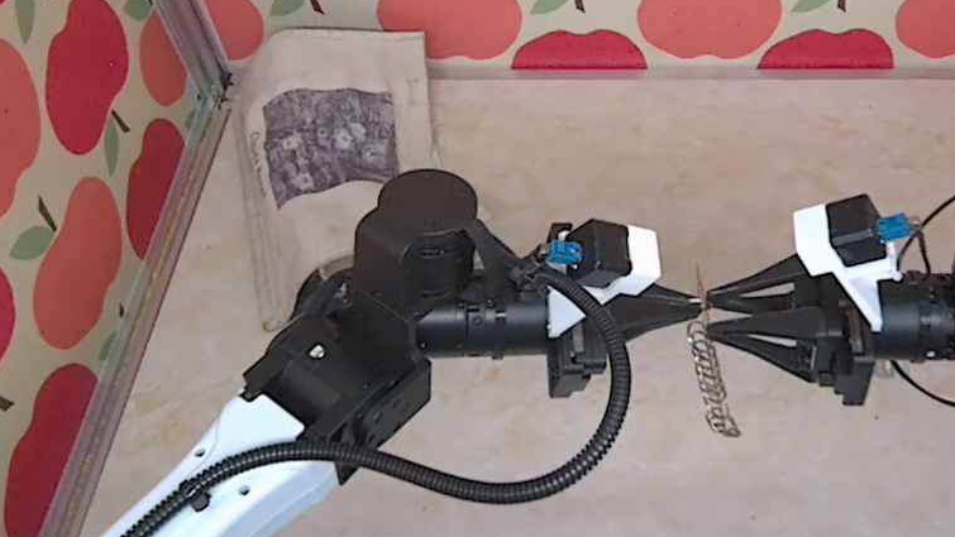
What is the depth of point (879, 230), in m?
0.533
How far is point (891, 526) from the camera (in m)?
0.861
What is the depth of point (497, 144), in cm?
117.2
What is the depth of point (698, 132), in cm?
118.7
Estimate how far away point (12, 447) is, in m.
0.865
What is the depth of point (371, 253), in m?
0.516
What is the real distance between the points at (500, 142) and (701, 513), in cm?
52.1
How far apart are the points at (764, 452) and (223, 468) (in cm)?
57.4
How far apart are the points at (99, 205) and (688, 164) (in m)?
0.678
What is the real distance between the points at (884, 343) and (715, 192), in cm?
54.1
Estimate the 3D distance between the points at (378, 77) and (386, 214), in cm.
67.6
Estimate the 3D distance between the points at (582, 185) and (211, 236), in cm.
43.9
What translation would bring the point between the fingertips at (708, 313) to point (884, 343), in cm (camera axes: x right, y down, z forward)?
10.7, 1.2, -3.7
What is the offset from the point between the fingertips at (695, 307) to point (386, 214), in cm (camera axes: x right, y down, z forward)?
-18.4, -7.0, -10.9
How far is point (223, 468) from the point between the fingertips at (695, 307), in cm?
30.5
